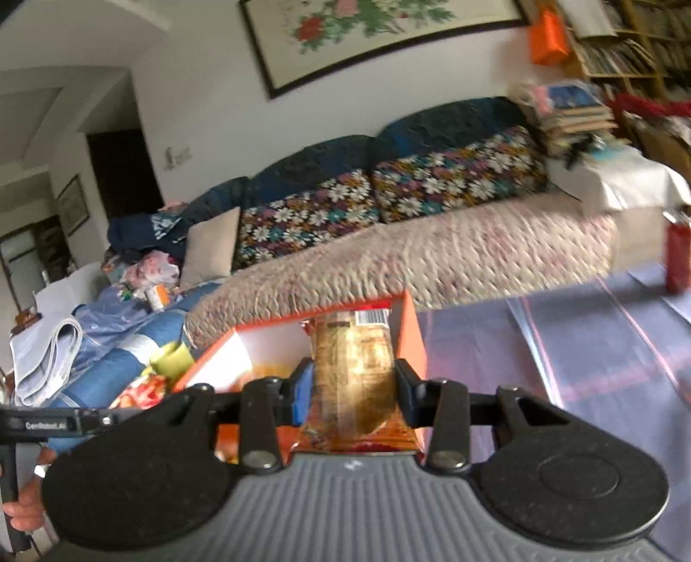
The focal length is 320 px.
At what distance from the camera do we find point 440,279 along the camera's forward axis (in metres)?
0.86

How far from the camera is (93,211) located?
8.329 feet

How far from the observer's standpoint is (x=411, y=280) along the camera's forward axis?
886mm

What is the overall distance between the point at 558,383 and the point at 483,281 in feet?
1.85

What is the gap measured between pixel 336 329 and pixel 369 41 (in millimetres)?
1967

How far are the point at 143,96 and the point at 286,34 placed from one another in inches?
55.09

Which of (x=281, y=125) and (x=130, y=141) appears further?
(x=130, y=141)

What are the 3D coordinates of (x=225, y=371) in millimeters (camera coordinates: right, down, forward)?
(-196, 125, 445)

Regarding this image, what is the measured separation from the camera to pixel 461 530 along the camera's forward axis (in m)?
0.04

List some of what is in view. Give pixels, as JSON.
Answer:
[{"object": "red can", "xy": [678, 255]}]

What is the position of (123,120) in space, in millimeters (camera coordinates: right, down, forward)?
(-2588, -1855, 2533)

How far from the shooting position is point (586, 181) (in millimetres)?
784

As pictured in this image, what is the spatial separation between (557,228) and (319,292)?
0.73 m

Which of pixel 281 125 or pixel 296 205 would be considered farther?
pixel 281 125

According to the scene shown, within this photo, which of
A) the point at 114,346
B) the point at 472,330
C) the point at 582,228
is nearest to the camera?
the point at 472,330

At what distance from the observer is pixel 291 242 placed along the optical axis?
1467 millimetres

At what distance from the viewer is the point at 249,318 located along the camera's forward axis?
104.5cm

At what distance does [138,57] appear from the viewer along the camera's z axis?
5.880 ft
